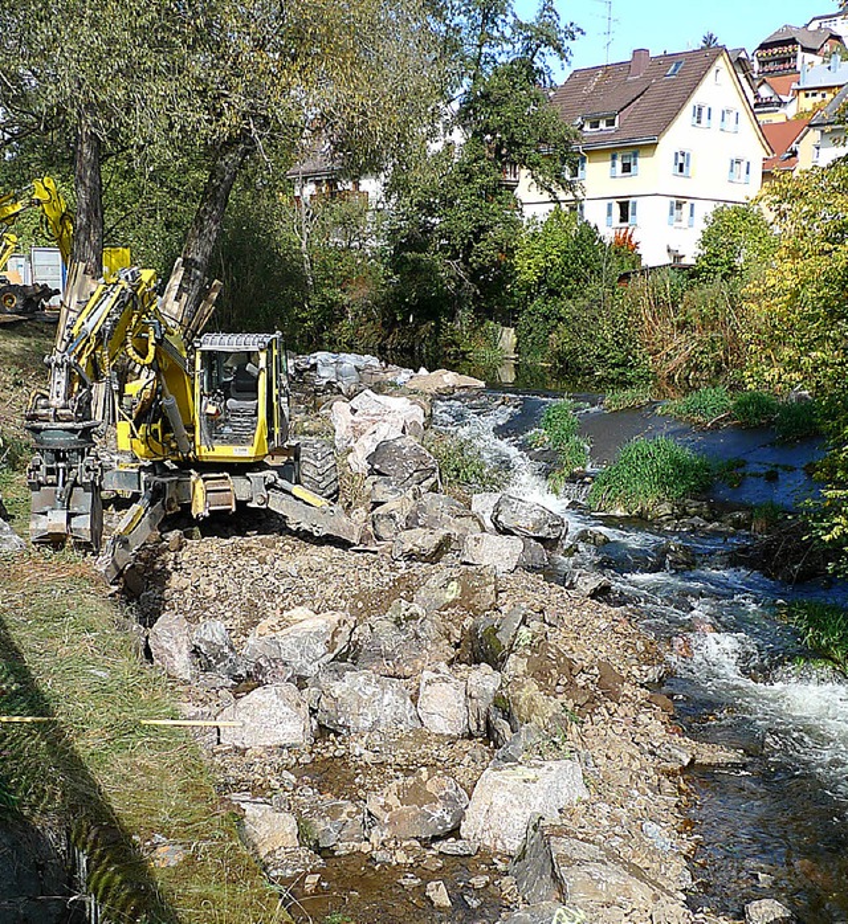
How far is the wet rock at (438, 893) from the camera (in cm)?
652.3
